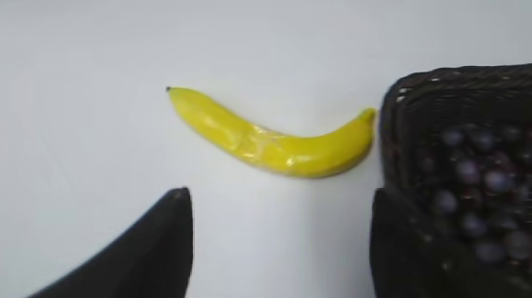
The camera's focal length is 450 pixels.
side offset from the fingertips to the basket at (395, 100) - right: 8.6 centimeters
fingertips → the grape at (486, 188) - 30.3 centimeters
gripper approach offset of the basket at (395, 100) - 20.8 centimeters
